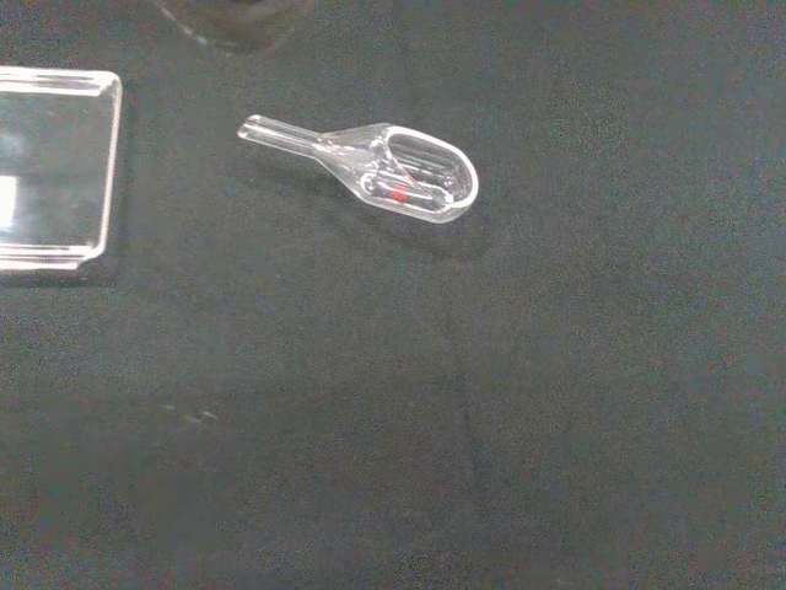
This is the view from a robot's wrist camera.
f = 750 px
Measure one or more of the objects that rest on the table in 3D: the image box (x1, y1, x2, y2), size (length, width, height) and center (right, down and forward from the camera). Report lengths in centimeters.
clear glass scoop: [238, 116, 478, 224]; [10.8, 3.3, 2.1]; [-1.5, -5.9, 33.9] cm

